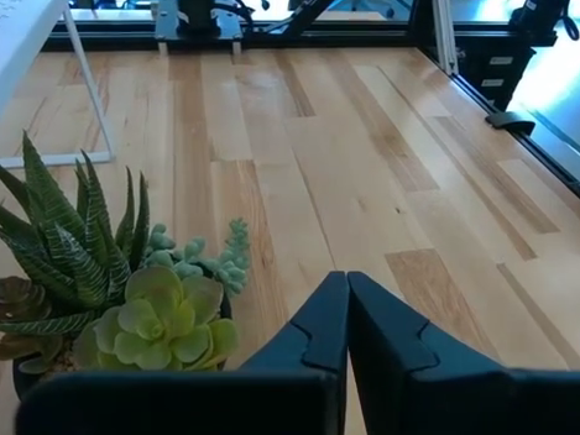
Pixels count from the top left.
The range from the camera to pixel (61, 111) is fifty centimetres.
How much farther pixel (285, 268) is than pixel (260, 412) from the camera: thirty centimetres.
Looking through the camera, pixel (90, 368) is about nineteen centimetres away.
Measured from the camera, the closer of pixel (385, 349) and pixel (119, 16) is pixel (385, 349).
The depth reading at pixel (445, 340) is seven centimetres.
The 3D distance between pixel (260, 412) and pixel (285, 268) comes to thirty centimetres.
